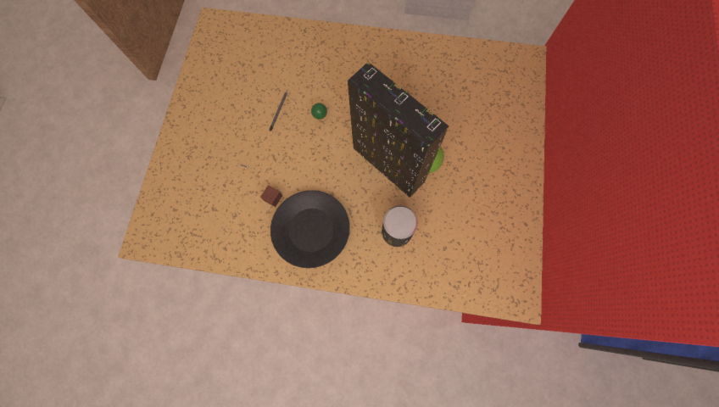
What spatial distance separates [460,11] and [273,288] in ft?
5.40

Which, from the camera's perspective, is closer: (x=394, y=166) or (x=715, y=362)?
(x=394, y=166)

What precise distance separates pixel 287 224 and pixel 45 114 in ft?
5.77

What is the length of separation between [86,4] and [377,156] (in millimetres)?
1387

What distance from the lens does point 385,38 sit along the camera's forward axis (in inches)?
42.01

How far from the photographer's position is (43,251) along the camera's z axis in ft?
5.49

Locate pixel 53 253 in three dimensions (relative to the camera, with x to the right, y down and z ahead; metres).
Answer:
(-1.362, 0.225, 1.668)

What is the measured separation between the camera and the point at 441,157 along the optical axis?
0.89m

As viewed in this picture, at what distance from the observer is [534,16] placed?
197.4 centimetres

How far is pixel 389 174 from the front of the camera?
910 mm

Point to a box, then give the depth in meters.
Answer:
(392, 129), 0.700 meters

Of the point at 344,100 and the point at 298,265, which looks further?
the point at 344,100

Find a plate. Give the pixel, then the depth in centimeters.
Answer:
(309, 229), 91.0 centimeters

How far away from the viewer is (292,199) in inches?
36.10

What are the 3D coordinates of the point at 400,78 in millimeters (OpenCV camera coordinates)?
(113, -344, 1029)

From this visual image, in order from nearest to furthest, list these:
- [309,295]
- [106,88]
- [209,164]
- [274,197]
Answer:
1. [274,197]
2. [209,164]
3. [309,295]
4. [106,88]

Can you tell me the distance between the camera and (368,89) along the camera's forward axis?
2.234 feet

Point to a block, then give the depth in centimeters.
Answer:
[271, 196], 90.4 centimeters

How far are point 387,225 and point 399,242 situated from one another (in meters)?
0.07

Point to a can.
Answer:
(398, 225)

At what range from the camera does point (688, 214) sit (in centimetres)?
47.9
